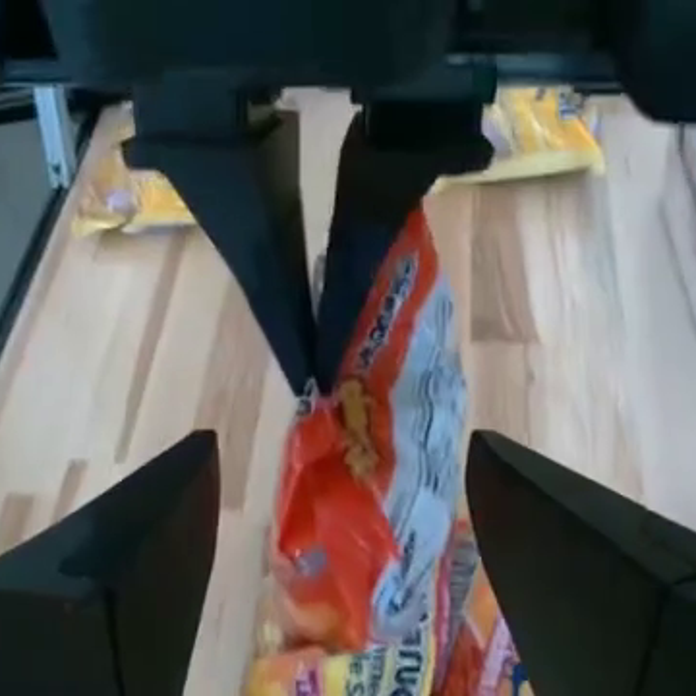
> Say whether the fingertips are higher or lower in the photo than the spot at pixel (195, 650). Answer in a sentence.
The fingertips are higher in the photo.
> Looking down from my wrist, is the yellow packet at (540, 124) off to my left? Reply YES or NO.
NO
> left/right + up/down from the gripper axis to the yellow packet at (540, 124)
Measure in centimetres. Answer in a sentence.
To line the gripper up with the yellow packet at (540, 124) in its own frame, it should move 15.4 centimetres to the right and 5.2 centimetres up.
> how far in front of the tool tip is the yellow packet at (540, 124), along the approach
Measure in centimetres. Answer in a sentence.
The approach-axis offset between the TCP and the yellow packet at (540, 124) is 33.5 centimetres.
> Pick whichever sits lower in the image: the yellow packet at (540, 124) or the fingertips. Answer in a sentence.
In the image, the fingertips appear lower than the yellow packet at (540, 124).
